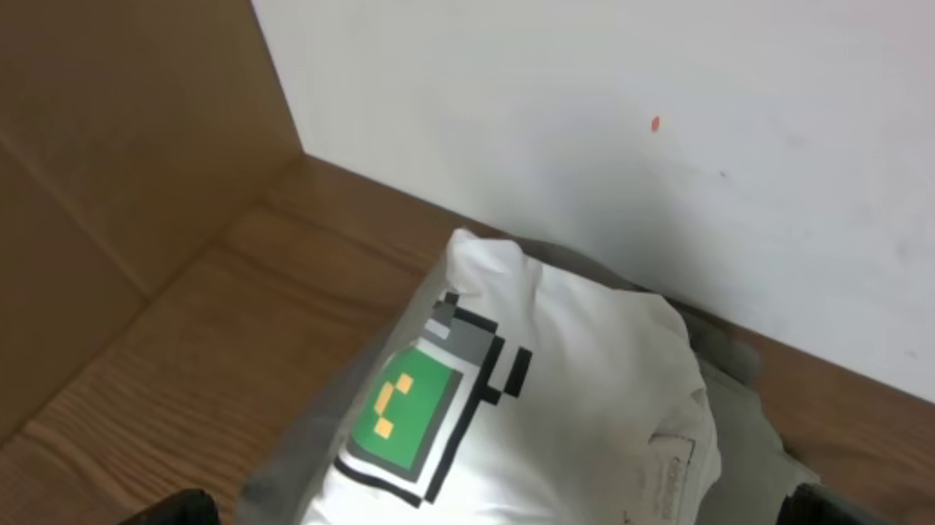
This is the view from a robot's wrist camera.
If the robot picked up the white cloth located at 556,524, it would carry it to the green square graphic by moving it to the left in the frame.
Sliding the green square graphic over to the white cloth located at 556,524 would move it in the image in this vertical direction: down.
